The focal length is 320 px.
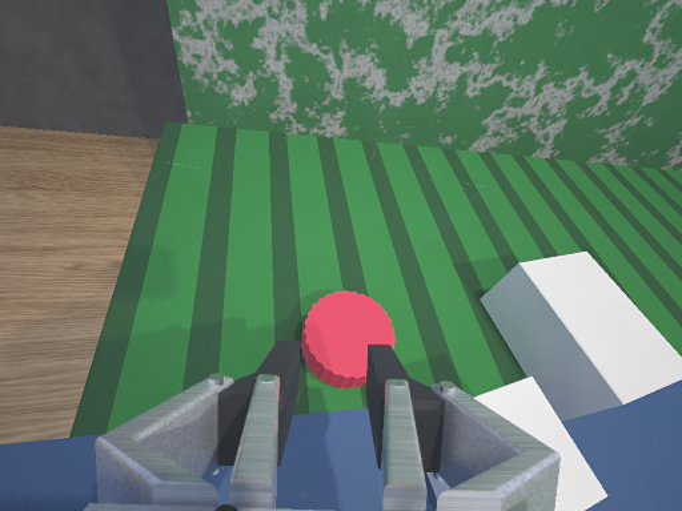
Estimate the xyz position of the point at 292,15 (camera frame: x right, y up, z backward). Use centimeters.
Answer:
(-5.8, 28.9, -38.9)

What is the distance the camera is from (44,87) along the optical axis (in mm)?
1025

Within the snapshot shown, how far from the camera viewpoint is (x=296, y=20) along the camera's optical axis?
1.294 ft

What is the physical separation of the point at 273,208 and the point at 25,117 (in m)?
1.36

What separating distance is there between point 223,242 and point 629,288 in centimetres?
37.2

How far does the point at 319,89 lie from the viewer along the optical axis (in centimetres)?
46.6

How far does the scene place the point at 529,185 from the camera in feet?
1.26

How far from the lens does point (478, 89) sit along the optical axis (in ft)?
1.65

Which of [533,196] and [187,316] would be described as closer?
[187,316]

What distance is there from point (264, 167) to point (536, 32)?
1.415 ft

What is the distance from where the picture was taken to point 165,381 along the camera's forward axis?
0.595 ft

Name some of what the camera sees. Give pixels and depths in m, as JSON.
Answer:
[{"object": "box", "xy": [580, 336], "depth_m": 0.193}, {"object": "cap", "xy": [344, 337], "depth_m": 0.196}]

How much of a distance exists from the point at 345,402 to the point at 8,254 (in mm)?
1083

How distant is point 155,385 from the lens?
0.18 meters

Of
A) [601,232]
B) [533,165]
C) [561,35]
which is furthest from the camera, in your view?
[561,35]

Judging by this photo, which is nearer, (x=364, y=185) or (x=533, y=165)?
(x=364, y=185)

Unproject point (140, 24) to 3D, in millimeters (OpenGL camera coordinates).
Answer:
(-578, 666, -933)

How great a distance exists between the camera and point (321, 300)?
0.683 ft
